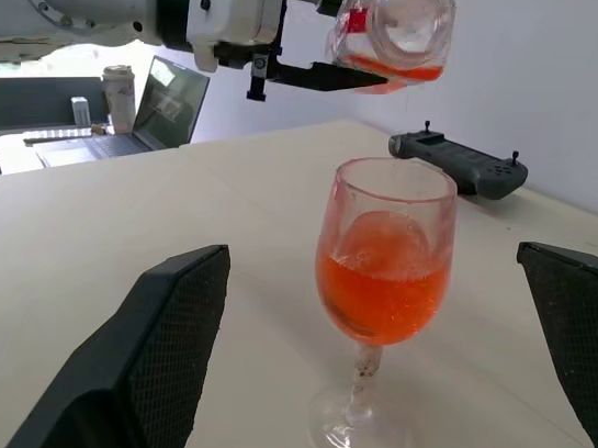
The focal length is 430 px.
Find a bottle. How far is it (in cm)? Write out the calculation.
Location: (393, 31)
Edges: (338, 11), (451, 39)
Size in pixels = √((451 - 338)² + (39 - 11)²) = 116 px
Physical size ≈ 6.6 cm
Distance = focal length · physical size / size in pixels = 430 · 6.6 / 116 = 24.5 cm
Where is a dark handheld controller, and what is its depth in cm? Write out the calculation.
Location: (458, 163)
Edges: (390, 139), (523, 184)
Size in pixels = √((523 - 390)² + (184 - 139)²) = 140 px
Physical size ≈ 21.5 cm
Distance = focal length · physical size / size in pixels = 430 · 21.5 / 140 = 66.0 cm
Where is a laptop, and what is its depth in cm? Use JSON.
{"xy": [172, 91], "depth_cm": 106.2}
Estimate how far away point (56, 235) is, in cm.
45.4
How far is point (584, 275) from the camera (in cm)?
7.9
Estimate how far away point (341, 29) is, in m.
0.25
